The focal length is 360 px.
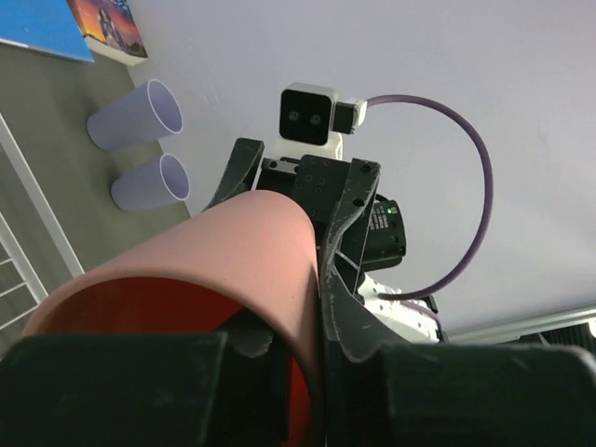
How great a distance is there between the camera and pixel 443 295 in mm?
819

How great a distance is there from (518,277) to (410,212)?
279 millimetres

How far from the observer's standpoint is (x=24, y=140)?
456 mm

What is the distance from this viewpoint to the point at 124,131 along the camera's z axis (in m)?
0.56

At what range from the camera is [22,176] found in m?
0.33

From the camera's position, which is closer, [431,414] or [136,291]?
[431,414]

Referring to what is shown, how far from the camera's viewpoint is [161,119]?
592 mm

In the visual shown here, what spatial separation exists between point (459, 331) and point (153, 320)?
0.85m

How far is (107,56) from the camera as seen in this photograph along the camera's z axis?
665 mm

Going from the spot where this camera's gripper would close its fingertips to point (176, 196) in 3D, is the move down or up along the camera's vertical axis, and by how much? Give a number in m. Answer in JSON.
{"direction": "up", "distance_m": 0.064}

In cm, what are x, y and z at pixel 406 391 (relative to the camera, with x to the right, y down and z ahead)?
(0.9, 1.4, 3.1)

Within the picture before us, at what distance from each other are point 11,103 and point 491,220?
835 mm

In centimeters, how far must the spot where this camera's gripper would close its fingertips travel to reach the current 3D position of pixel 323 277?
2.7

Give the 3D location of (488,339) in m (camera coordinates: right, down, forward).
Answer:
(0.422, 0.262, 0.819)

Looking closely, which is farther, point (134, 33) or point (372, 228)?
point (134, 33)

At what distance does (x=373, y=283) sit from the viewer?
1.485 ft

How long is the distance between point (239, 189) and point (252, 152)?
0.04 meters

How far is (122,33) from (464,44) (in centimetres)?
65.1

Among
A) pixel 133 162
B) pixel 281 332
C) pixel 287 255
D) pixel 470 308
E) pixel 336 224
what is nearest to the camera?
pixel 281 332

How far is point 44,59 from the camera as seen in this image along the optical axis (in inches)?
20.57

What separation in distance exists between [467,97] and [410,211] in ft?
0.82

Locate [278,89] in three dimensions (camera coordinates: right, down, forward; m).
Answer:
(-0.049, -0.276, 0.745)

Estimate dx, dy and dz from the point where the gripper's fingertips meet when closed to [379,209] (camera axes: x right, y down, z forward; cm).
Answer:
(7.0, -3.2, 18.8)

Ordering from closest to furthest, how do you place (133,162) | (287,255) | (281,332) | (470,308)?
(281,332) < (287,255) < (133,162) < (470,308)

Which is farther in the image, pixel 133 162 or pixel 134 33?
pixel 134 33

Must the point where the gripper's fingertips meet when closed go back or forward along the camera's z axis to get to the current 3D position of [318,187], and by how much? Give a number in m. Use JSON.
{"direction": "forward", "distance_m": 0.121}

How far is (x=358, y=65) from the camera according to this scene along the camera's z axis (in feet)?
2.35
